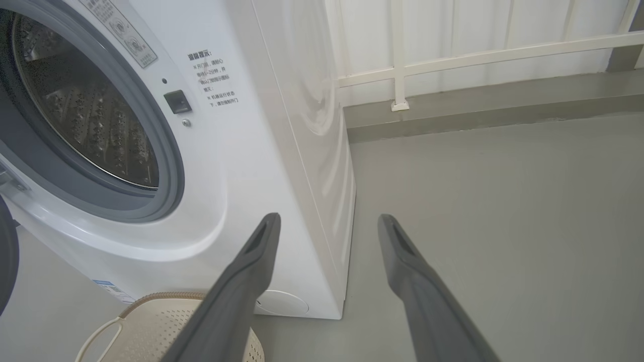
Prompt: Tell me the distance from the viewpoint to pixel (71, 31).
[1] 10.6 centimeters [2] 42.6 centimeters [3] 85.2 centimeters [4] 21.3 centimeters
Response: 4

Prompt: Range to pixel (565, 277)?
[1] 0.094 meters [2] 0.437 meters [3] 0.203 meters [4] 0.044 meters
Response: 2

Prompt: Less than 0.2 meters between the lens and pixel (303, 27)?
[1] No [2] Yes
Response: 1

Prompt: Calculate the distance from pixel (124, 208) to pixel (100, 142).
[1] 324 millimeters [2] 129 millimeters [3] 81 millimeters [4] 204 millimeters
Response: 4

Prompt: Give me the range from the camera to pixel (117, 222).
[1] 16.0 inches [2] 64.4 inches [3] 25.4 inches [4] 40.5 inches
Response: 1

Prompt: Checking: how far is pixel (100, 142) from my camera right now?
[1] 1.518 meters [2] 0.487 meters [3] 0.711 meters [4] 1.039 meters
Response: 2

